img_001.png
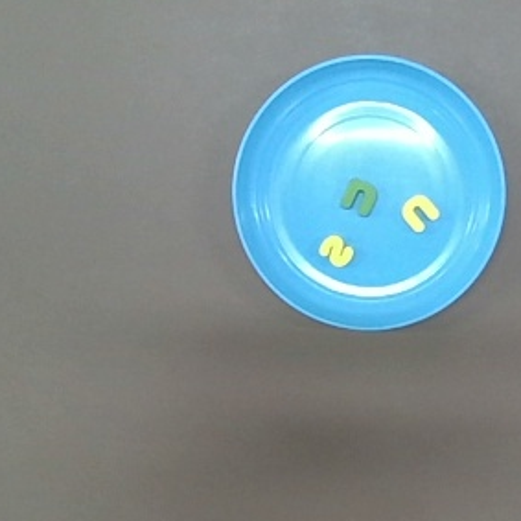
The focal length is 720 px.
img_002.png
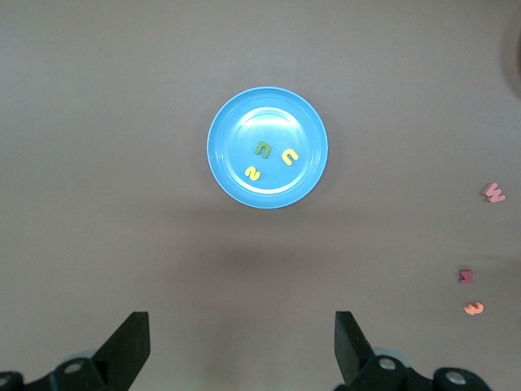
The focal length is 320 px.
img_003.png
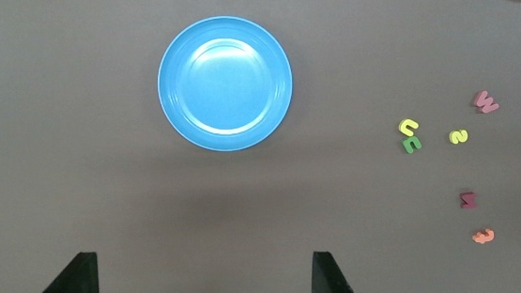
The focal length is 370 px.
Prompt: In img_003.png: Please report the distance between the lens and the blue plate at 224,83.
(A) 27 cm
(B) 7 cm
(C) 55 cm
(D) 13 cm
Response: C

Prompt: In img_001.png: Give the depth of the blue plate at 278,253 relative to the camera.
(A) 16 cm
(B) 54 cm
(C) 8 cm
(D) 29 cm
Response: B

